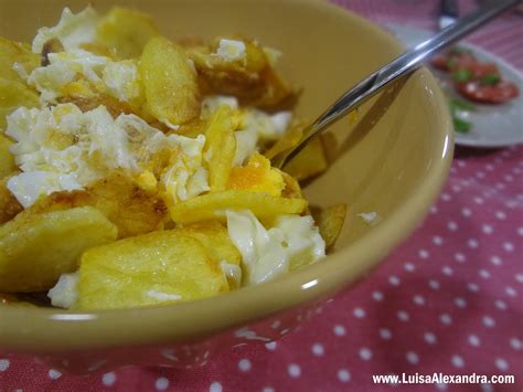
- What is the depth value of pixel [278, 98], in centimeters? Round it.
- 40 centimeters
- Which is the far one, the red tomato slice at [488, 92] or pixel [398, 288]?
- the red tomato slice at [488, 92]
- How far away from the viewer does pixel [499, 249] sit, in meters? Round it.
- 0.41 meters
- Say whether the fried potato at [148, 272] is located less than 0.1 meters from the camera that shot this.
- no
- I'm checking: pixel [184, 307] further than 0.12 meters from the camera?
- yes
